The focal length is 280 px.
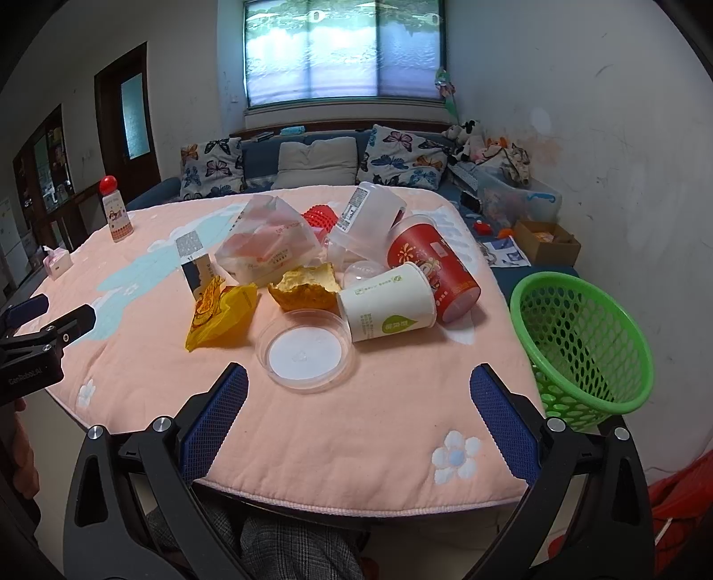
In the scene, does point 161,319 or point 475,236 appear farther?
point 475,236

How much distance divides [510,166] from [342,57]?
203.1 centimetres

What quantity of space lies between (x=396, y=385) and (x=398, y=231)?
180 millimetres

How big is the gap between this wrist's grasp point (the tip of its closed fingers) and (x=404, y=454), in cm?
11.3

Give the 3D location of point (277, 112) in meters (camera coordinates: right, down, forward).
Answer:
(-0.808, -1.745, 2.250)

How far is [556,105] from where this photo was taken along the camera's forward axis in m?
0.828

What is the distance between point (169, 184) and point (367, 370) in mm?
2349

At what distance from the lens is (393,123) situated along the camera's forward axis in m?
2.048

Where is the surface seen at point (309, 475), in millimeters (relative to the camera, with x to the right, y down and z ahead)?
(-37, 141, 170)

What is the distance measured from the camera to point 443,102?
2.195 meters

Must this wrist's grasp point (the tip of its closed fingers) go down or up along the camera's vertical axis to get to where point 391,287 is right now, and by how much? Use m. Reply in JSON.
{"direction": "up", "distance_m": 0.037}

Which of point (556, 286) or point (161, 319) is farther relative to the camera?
point (556, 286)

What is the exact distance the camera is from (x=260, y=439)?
19.1 centimetres

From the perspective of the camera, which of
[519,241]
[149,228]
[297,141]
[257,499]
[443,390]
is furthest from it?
[297,141]

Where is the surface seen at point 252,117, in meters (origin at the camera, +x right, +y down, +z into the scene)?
(-1.084, -1.745, 2.263)

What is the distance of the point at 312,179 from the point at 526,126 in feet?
4.644

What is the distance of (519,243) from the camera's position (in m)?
1.018

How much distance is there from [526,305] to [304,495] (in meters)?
0.398

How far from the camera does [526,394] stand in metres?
0.215

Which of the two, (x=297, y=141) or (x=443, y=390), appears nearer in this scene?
(x=443, y=390)

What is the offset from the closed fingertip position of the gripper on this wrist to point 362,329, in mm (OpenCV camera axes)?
(3, 2, 124)

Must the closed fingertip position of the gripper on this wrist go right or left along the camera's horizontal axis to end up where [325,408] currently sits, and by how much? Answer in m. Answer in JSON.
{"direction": "left", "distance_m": 0.030}

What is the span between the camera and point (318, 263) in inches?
14.67

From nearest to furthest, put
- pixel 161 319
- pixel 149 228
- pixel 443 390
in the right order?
pixel 443 390 < pixel 161 319 < pixel 149 228

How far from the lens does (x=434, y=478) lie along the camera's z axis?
0.546 feet

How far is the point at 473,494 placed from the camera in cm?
15.2

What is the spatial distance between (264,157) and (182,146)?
0.904 m
